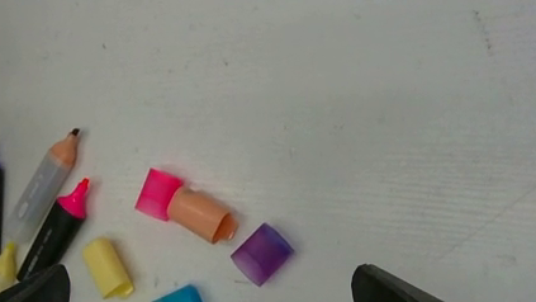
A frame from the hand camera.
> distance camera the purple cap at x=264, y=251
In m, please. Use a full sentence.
By my estimate, the purple cap at x=264, y=251 is 0.297 m from the camera.
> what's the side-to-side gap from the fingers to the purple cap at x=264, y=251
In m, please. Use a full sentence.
I need to move sideways to line up with the purple cap at x=264, y=251, and the move is 0.031 m to the right.
